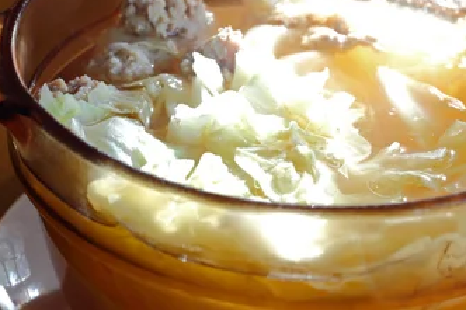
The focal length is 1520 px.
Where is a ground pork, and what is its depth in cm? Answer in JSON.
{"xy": [163, 13], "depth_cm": 37.4}
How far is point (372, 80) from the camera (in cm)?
36.3
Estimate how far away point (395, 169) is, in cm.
32.3
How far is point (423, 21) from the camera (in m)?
0.394
